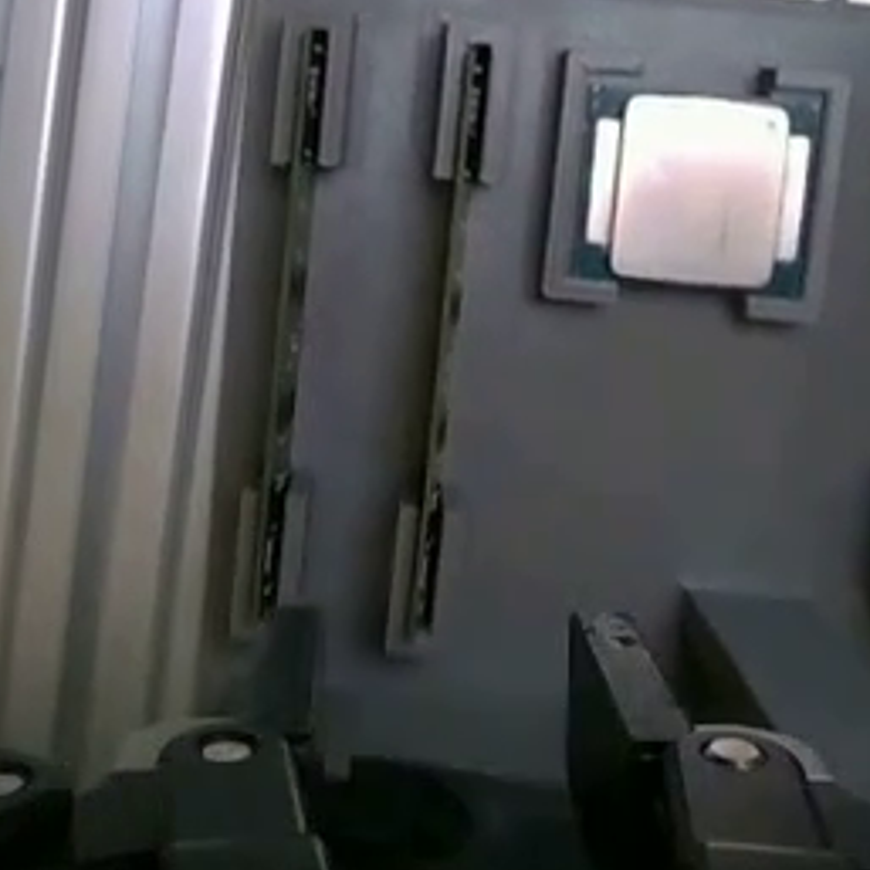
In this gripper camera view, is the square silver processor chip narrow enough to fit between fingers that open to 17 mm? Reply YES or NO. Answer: NO.
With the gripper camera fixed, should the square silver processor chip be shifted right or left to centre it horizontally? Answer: Left.
